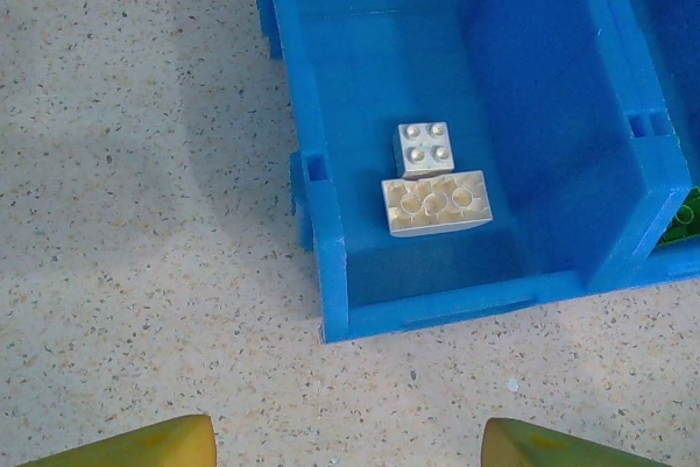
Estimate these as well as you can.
Query: Please tell me the depth of the bright-blue plastic three-compartment bin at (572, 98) as seen from the camera. I need it in cm.
Result: Looks like 22.4 cm.
Query: Is the bright-blue plastic three-compartment bin left or right of the gripper, and by how much? I need it in cm.
Result: Best guess: 11.1 cm to the right.
Query: Up or down, and how much, to bring the fingers in line with the bright-blue plastic three-compartment bin in the wrist camera picture? I need it in cm.
Result: Go 5.0 cm up.
